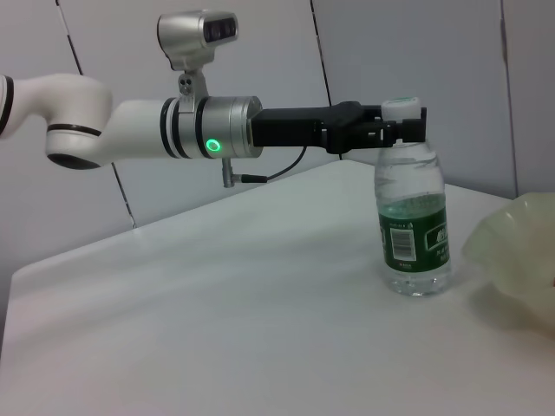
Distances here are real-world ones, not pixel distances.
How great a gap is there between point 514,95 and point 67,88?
48.6 cm

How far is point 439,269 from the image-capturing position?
0.474m

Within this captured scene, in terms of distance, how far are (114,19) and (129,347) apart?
51.8 centimetres

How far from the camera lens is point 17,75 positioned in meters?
0.764

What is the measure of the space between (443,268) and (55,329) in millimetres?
421

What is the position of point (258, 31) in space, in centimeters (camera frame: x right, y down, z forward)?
(-4.1, -29.9, 88.7)

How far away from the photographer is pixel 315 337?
0.462 metres

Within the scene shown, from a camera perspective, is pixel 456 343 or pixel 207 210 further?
pixel 207 210

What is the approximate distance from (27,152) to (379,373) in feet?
2.099

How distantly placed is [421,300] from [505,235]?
9.4 centimetres

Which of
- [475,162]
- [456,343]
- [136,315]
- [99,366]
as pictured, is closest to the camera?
[456,343]

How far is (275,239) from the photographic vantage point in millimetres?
695

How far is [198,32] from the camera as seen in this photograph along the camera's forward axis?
17.47 inches

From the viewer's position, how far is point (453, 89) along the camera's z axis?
68.9cm

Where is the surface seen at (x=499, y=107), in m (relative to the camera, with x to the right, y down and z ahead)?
(0.258, -0.122, 0.635)

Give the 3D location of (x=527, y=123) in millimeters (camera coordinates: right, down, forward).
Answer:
(280, -98, 607)

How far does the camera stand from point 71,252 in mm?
827

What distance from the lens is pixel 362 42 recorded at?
82.3 centimetres

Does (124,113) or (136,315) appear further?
(136,315)

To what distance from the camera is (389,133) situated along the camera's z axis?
0.439 metres

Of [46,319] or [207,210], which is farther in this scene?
[207,210]

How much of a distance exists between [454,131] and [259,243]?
0.304 metres

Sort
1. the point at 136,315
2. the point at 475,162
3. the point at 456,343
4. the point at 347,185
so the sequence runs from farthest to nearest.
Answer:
the point at 347,185
the point at 475,162
the point at 136,315
the point at 456,343
